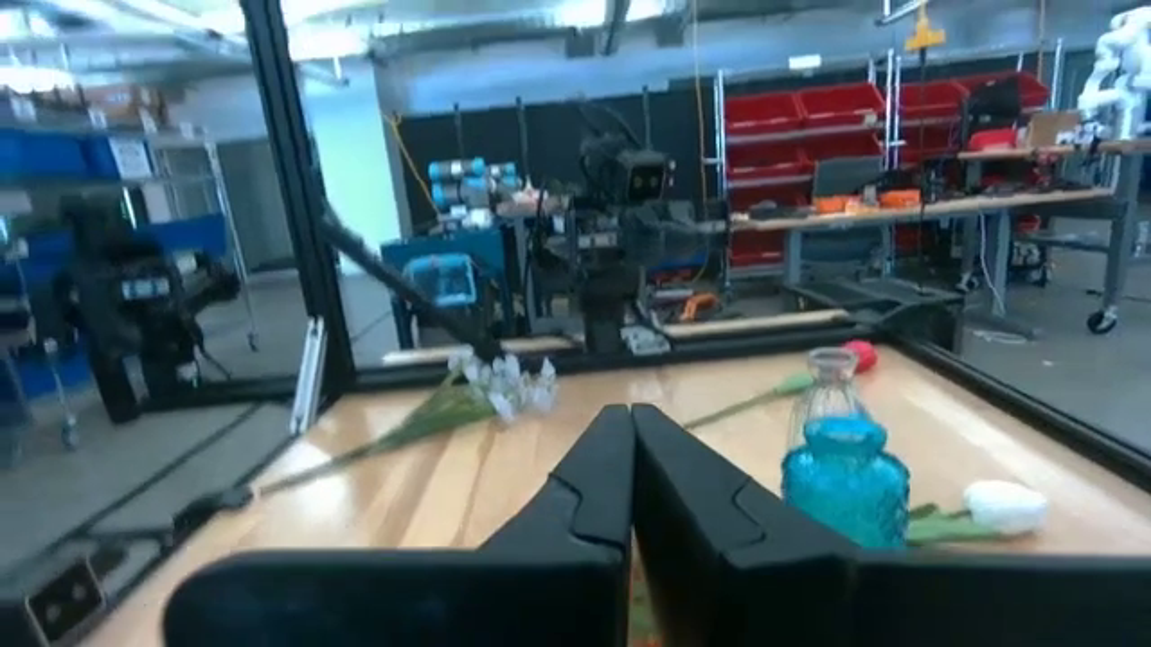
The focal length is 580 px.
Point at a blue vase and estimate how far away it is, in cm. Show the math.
Location: (846, 478)
Opposite edges: (783, 482), (909, 482)
Apparent span = 909 - 783 = 126 px
True span ≈ 5.3 cm
Distance from the camera = focal length × true span / apparent span = 580 × 5.3 / 126 = 24.4 cm
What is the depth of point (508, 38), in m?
4.84
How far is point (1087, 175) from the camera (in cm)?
313.4
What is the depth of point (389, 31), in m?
4.74
